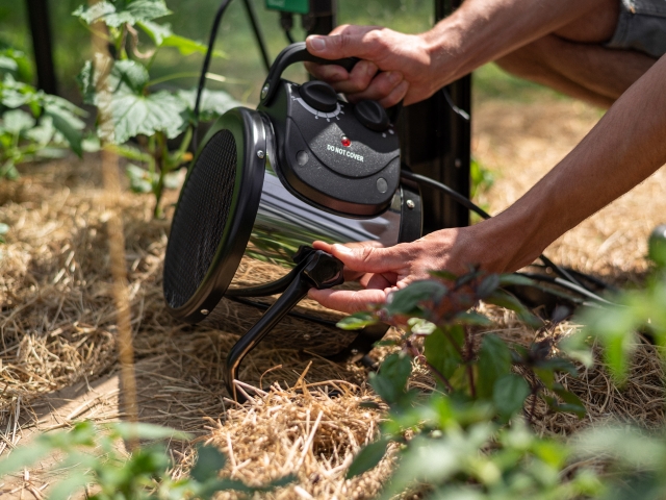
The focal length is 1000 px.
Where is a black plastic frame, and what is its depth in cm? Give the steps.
Pixel: (237, 211)
Endpoints: (202, 320), (254, 111)
Apparent span = √((254 − 202)² + (320 − 111)²) = 215 px
Actual span ≈ 18.8 cm
Distance from the camera = focal length × actual span ÷ apparent span = 1000 × 18.8 ÷ 215 = 87.4 cm
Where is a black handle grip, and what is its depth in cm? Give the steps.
Pixel: (291, 59)
Endpoints: (263, 82), (357, 57)
Apparent span = √((357 − 263)² + (82 − 57)²) = 97 px
Actual span ≈ 9.4 cm
Distance from the camera = focal length × actual span ÷ apparent span = 1000 × 9.4 ÷ 97 = 96.9 cm
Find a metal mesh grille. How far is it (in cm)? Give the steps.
Pixel: (200, 218)
Endpoints: (173, 307), (227, 130)
Apparent span = √((227 − 173)² + (307 − 130)²) = 185 px
Actual span ≈ 17.7 cm
Distance from the camera = focal length × actual span ÷ apparent span = 1000 × 17.7 ÷ 185 = 95.7 cm
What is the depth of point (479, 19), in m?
1.086
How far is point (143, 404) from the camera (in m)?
0.978
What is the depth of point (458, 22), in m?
1.086
